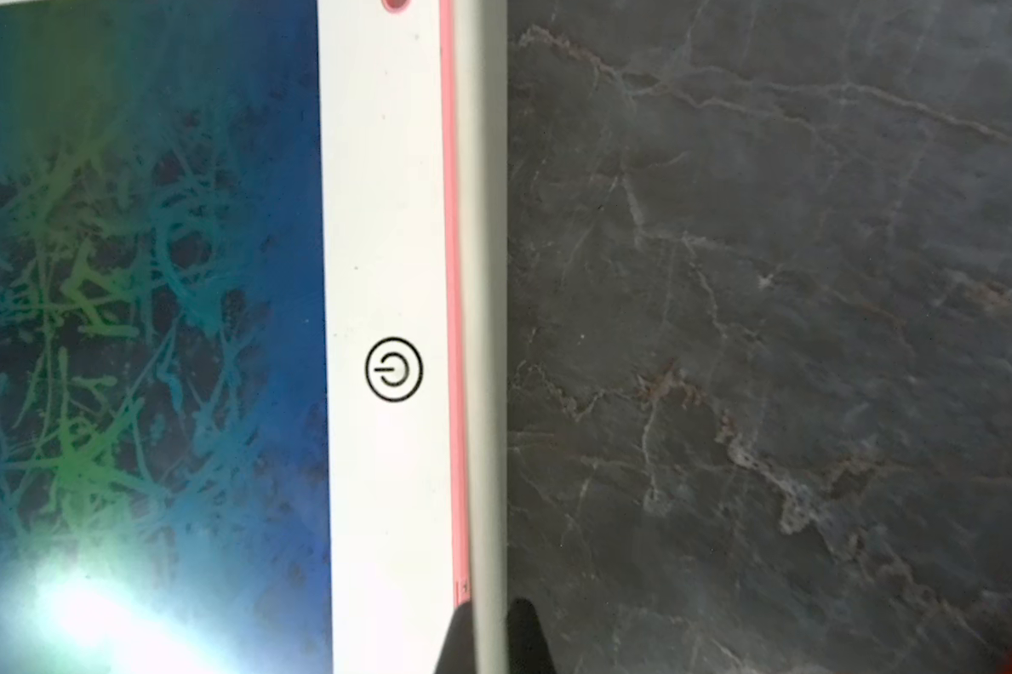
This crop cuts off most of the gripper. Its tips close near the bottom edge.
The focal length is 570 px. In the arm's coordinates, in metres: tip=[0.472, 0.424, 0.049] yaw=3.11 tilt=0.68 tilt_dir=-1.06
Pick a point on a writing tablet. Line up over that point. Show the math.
Writing tablet: pixel (14, 179)
Spot straight below the gripper: (556, 592)
Error right in the image ≈ -0.121 m
Error up in the image ≈ 0.085 m
Image right, in the arm's axes = (cos(yaw), sin(yaw)) = (cos(3.11), sin(3.11)) = (-1.000, 0.032)
Image up, in the arm's axes = (-sin(yaw), cos(yaw)) = (-0.032, -1.000)
Move = error right · image right + error up · image up = -0.121 · (-1.000, 0.032) + 0.085 · (-0.032, -1.000) = (0.118, -0.089) m
Goal = tip + move = (0.472, 0.424) + (0.118, -0.089) = (0.590, 0.335) m
Distance to move = √(0.118² + (-0.089)²) = 0.148 m
Lined up already (within 0.02 m)? 0.148 ≥ 0.02, so no
